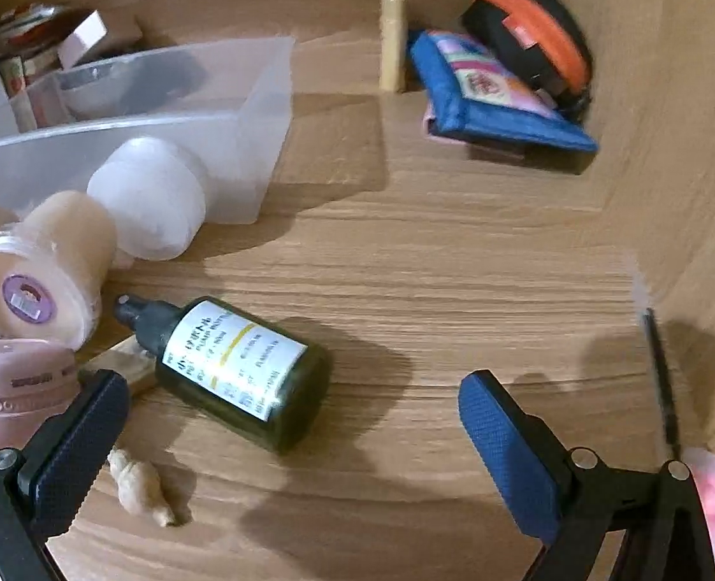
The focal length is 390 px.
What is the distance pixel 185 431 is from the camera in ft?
0.451

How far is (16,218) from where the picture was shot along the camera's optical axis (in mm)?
153

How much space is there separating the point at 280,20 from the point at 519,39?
25.7cm

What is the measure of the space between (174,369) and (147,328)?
26 mm

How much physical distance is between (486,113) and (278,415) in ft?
0.734

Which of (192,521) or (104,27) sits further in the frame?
(104,27)

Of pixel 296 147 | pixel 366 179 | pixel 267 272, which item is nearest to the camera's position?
pixel 267 272

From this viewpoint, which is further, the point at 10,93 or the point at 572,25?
the point at 10,93

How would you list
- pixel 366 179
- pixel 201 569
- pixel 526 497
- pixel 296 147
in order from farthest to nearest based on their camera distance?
pixel 296 147 > pixel 366 179 > pixel 201 569 > pixel 526 497

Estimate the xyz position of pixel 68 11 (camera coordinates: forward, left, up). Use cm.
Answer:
(26.2, 30.6, 31.1)

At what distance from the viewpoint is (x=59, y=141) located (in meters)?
0.165

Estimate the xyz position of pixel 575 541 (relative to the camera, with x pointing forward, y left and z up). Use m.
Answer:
(0.050, -0.040, -0.043)

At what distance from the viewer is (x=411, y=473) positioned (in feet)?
0.440

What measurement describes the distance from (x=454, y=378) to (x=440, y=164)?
0.563 feet

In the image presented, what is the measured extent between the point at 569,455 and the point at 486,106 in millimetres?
228

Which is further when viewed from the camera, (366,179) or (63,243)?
(366,179)

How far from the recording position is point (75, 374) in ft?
0.387

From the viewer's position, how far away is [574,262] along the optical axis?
0.212 metres

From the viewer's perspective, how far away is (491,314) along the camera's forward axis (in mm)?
185

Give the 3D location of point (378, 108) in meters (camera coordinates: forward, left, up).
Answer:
(0.338, -0.024, 0.167)

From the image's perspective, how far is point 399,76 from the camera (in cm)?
34.9

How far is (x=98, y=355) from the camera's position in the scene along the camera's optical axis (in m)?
0.144

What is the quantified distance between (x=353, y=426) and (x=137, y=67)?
1.116 feet
